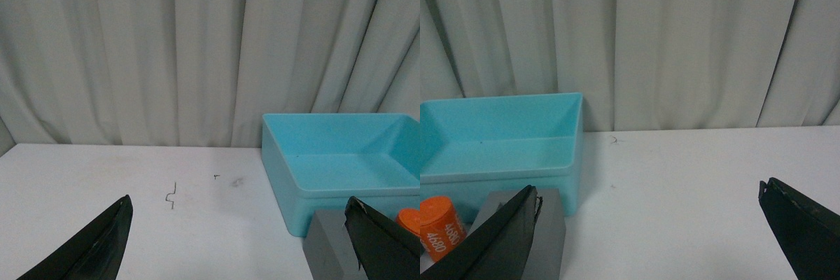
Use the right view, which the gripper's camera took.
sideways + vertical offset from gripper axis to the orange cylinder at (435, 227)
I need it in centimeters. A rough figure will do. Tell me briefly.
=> 22 cm left and 19 cm down, then it's aligned.
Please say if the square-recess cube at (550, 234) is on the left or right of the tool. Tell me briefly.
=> Easy: left.
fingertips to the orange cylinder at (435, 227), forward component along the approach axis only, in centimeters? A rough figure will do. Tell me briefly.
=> Roughly 14 cm ahead of the tips.
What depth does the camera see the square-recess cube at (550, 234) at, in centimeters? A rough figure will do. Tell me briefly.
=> About 30 cm from the camera.
